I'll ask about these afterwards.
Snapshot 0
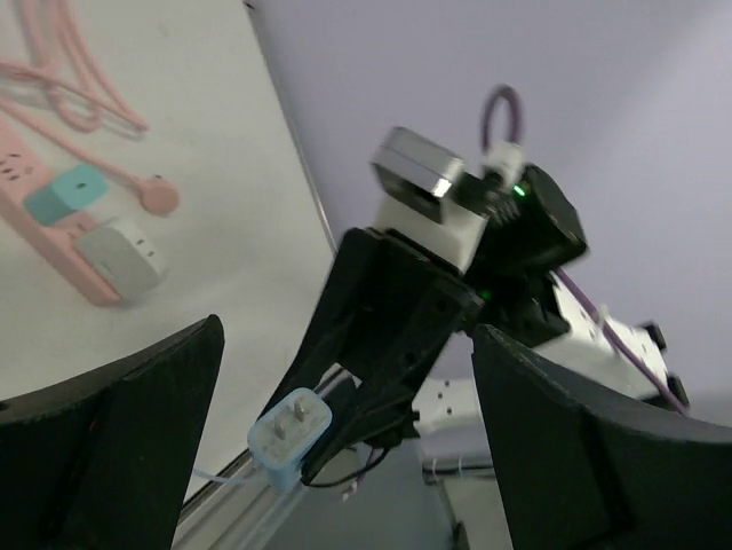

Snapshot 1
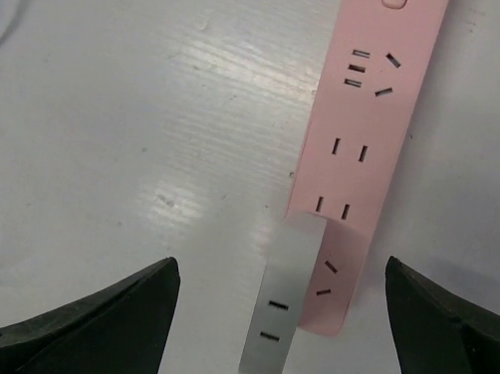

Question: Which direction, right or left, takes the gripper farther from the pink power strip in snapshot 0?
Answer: right

